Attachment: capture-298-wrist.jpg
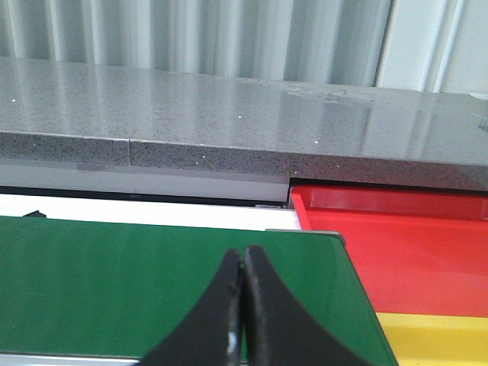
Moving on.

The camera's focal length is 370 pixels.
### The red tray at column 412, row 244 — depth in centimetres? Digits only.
49.8

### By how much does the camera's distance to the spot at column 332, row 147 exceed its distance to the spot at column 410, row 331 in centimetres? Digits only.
21.8

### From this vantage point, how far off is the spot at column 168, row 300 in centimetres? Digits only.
27.1

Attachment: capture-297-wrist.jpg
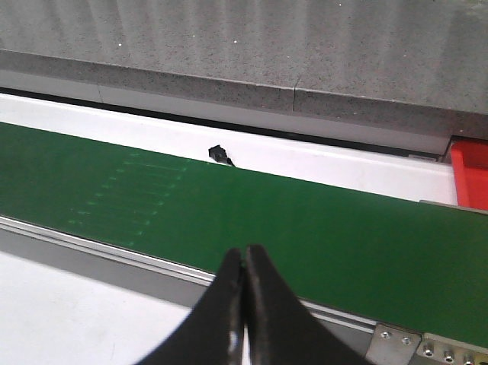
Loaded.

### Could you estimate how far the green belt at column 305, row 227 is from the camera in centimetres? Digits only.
37.0

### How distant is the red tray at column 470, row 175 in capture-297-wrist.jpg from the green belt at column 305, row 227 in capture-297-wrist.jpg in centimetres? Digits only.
30.1

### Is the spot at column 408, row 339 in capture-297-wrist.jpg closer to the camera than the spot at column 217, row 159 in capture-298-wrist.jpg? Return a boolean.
true

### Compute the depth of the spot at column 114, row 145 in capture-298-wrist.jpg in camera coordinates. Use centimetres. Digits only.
49.9

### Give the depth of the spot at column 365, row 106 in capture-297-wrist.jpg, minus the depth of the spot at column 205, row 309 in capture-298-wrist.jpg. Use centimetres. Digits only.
44.1

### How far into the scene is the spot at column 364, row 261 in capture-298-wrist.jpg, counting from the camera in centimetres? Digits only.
45.5

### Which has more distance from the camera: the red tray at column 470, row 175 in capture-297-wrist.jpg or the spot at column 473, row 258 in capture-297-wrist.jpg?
red tray at column 470, row 175 in capture-297-wrist.jpg

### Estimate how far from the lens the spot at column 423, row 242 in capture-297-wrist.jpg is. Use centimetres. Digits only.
35.3

